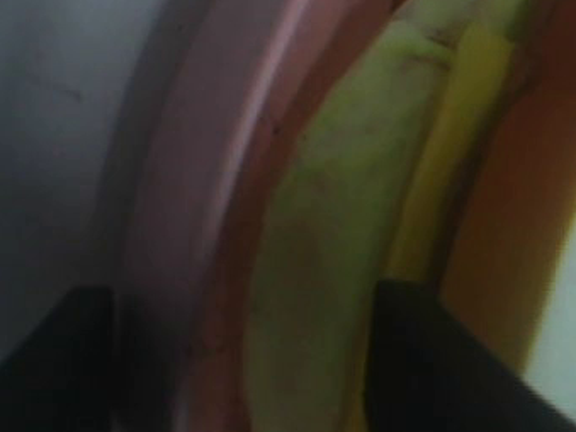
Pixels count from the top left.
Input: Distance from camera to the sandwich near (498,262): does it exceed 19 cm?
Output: no
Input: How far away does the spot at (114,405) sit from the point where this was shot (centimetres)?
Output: Close to 12.0 cm.
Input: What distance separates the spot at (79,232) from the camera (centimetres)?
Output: Roughly 13.8 cm from the viewpoint.
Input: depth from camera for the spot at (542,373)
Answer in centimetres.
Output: I'd say 14.9 cm.
